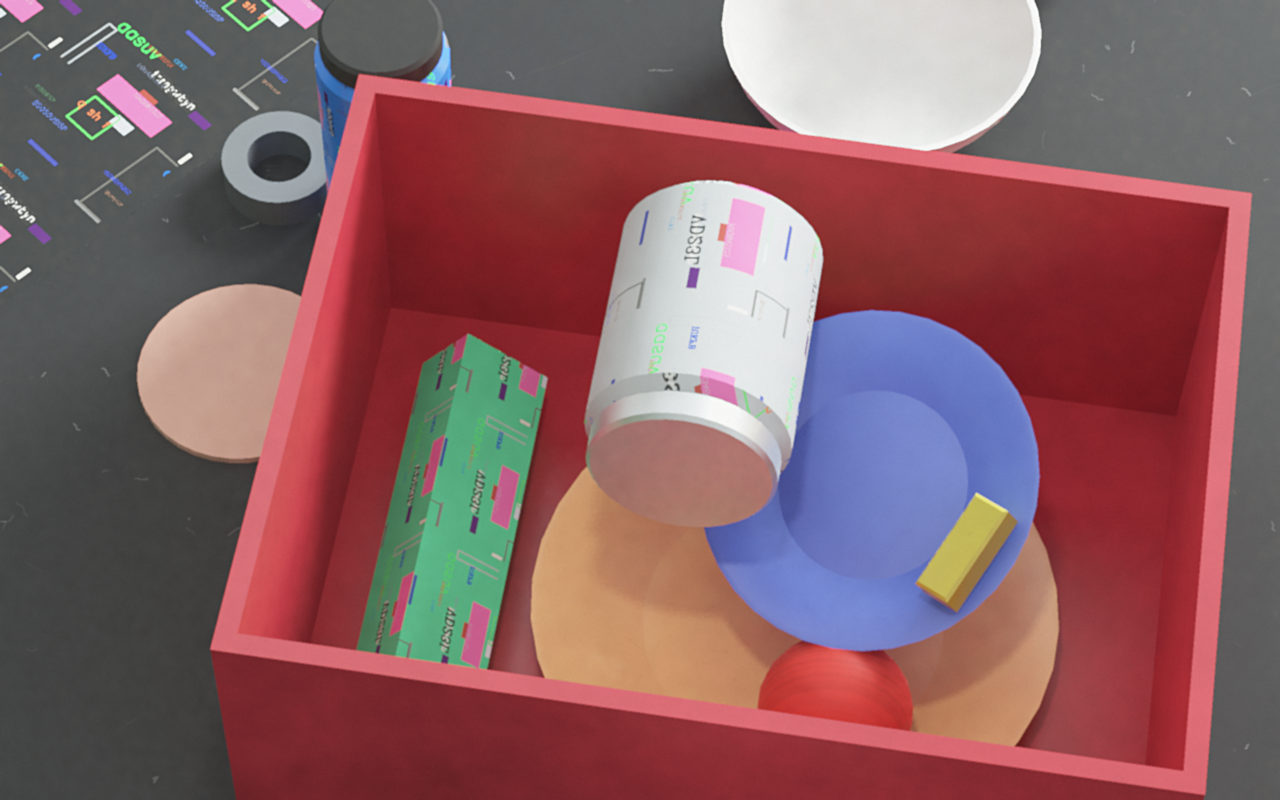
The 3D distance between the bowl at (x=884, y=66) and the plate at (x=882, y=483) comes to 0.32 m.
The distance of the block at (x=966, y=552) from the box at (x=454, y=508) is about 0.24 m.
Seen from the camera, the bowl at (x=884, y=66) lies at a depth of 1.81 m.
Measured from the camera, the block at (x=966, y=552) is 1.52 m away.
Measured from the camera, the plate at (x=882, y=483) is 1.56 m away.
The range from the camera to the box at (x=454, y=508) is 1.60 m.
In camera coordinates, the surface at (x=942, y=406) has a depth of 1.56 m.
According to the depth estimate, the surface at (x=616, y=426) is 1.47 m from the camera.
